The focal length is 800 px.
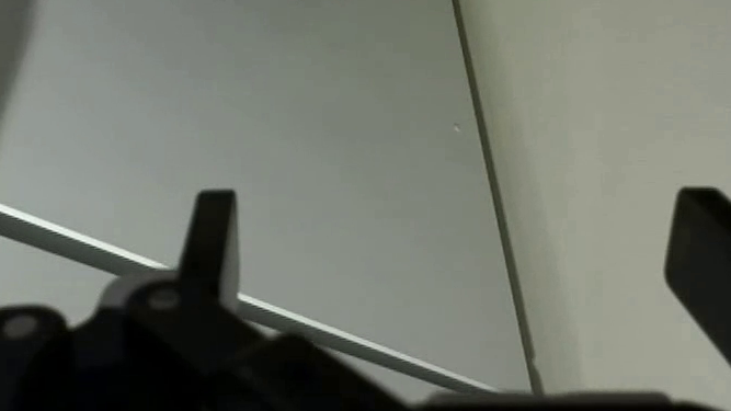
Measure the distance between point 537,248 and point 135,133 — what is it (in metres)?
0.592

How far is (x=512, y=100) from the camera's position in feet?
4.036

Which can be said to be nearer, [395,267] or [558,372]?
[395,267]

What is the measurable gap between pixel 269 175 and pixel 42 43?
249 millimetres

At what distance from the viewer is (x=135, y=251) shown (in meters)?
0.641

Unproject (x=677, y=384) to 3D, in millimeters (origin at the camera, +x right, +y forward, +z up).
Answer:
(325, 887, -185)

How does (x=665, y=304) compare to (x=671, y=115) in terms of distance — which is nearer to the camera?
(x=665, y=304)

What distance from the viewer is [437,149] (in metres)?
1.061

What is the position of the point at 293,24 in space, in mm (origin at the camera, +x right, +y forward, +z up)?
(-89, 969, 222)

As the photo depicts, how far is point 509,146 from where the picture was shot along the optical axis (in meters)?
1.195

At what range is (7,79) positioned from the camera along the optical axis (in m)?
0.629

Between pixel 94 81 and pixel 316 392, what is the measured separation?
0.662 m

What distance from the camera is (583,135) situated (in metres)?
1.105

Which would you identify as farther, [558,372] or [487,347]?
[558,372]

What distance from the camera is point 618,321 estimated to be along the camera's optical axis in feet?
3.165

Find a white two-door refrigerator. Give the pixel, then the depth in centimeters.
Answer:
[228, 30], 87.0 centimeters

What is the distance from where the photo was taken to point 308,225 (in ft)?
2.641

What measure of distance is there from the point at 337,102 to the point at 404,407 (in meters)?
0.875
